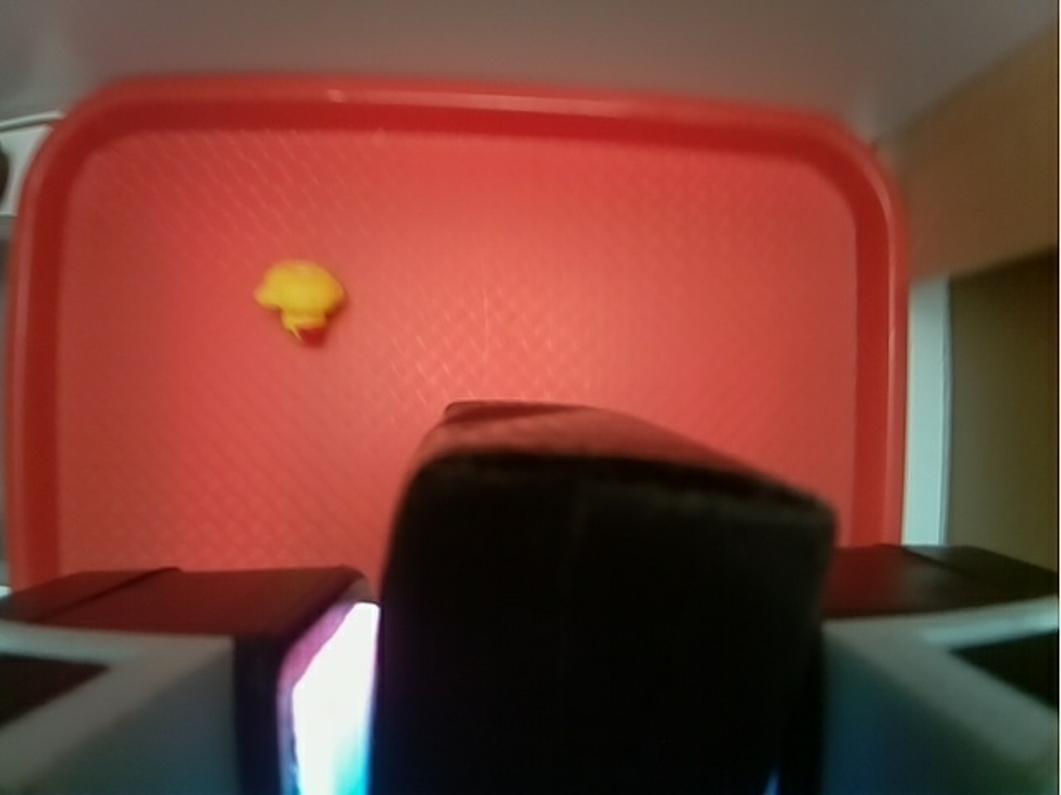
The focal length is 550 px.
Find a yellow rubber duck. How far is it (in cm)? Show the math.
Position in the image: (295, 289)
Endpoints: (265, 278), (329, 314)
Span in pixels = √((329 − 265)² + (314 − 278)²) = 73 px
Real span ≈ 2.9 cm
Distance = focal length × real span / span in pixels = 550 × 2.9 / 73 = 21.8 cm
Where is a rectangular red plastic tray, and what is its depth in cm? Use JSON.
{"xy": [687, 265], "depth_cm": 25.7}
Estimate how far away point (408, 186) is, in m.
0.247
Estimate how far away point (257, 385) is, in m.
0.242
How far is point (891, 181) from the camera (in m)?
0.256
